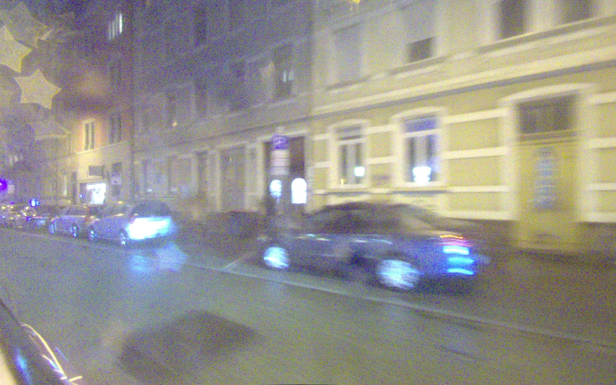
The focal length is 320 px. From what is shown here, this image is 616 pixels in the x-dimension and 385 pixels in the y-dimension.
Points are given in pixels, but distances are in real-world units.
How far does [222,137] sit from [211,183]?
7.14 feet

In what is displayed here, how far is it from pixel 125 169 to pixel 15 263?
41.0 feet

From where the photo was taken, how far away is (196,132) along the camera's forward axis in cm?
1589

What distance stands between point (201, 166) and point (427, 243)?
13.5 meters

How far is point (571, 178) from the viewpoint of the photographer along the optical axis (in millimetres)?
7560

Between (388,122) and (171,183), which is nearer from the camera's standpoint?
(388,122)

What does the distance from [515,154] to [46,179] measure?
3626cm

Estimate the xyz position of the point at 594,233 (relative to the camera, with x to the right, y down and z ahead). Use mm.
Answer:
(6371, 896, 6989)

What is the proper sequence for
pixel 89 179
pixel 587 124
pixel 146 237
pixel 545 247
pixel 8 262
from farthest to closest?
1. pixel 89 179
2. pixel 146 237
3. pixel 8 262
4. pixel 545 247
5. pixel 587 124

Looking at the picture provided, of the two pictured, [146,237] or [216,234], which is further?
[216,234]

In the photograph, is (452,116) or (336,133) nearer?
(452,116)

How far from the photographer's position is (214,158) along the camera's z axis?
15.0 m

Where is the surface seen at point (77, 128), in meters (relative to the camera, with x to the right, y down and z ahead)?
(-17.88, -4.87, 25.36)

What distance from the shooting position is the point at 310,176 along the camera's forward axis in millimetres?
11552

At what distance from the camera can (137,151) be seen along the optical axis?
62.3 ft

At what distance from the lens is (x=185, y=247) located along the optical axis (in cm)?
1095

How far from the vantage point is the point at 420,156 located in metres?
9.62

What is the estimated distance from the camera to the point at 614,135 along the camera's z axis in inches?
273

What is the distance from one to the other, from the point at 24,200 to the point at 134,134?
23.7 m

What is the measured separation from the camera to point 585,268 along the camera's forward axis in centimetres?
680

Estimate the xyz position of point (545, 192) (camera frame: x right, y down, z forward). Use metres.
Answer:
(5.92, 0.02, 7.82)

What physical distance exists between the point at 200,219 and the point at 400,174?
1041cm

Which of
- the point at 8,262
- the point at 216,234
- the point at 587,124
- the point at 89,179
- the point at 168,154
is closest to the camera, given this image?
the point at 587,124
